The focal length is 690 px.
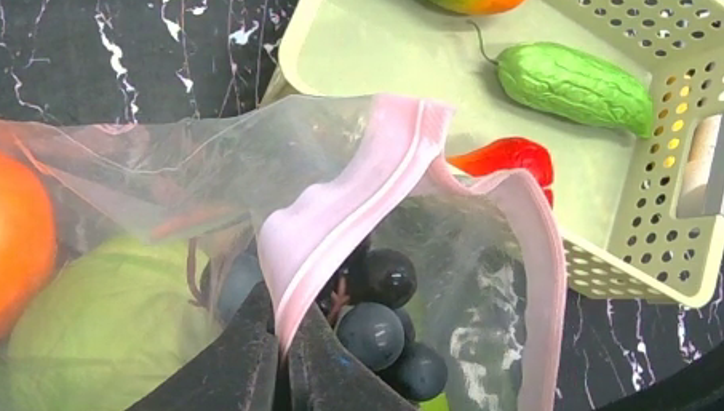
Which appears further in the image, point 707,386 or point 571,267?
point 571,267

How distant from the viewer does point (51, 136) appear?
349 mm

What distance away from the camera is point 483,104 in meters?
0.483

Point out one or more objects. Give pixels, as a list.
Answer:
- zipper [350, 192]

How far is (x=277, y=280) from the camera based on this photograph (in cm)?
12.6

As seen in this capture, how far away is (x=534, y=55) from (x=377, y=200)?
0.358 metres

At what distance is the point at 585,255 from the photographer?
16.15 inches

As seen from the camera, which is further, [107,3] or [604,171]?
[604,171]

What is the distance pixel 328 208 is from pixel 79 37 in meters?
0.305

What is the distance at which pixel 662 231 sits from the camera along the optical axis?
472 millimetres

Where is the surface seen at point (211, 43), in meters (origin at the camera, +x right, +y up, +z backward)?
(-0.091, 0.097, -0.410)

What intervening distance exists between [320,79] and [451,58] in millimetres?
99

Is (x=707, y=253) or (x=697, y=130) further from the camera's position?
(x=697, y=130)

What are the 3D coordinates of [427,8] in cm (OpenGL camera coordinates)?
(4.3, 13.3, -47.7)

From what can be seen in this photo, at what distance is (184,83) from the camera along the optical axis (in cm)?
39.8

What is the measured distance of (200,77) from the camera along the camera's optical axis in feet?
1.324

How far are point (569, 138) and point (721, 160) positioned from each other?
0.096m

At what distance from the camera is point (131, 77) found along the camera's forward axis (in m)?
0.385
